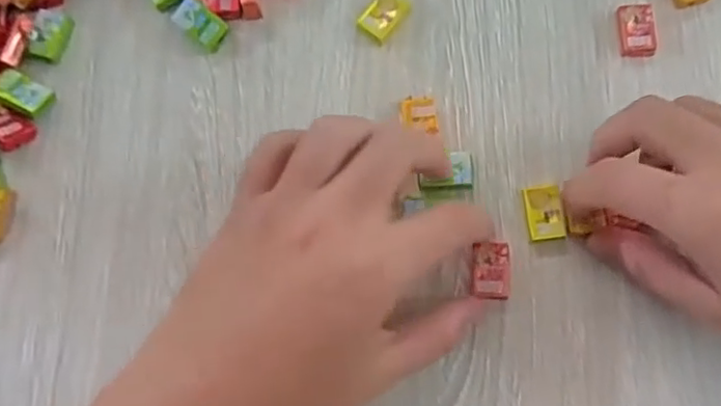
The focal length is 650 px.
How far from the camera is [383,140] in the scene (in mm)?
260

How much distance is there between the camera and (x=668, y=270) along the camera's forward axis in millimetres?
257

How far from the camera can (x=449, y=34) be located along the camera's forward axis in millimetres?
332

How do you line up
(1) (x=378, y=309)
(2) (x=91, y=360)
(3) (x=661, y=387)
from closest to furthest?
1. (1) (x=378, y=309)
2. (3) (x=661, y=387)
3. (2) (x=91, y=360)

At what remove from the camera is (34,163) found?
1.103ft

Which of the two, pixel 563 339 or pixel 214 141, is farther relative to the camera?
pixel 214 141

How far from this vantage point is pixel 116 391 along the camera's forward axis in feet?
0.817

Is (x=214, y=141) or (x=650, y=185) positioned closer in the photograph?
(x=650, y=185)

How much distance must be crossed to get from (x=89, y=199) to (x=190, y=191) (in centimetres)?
5.0

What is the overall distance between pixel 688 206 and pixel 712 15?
14.7 cm

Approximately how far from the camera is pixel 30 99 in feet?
1.091

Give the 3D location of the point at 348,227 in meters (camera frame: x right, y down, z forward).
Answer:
(-0.004, 0.009, 0.241)

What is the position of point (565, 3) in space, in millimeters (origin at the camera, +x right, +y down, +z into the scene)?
(107, -104, 329)

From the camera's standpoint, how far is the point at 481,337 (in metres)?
0.296

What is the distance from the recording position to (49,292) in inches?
12.71

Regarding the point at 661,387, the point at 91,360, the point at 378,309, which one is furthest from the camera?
the point at 91,360

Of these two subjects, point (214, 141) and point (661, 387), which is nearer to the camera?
point (661, 387)

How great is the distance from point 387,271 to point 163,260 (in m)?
0.135

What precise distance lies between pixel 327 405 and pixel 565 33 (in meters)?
0.216

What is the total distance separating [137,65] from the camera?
343mm

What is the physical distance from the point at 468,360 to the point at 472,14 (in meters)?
0.174

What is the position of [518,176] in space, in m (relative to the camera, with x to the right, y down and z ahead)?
(0.077, -0.013, 0.311)

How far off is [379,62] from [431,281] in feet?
0.376
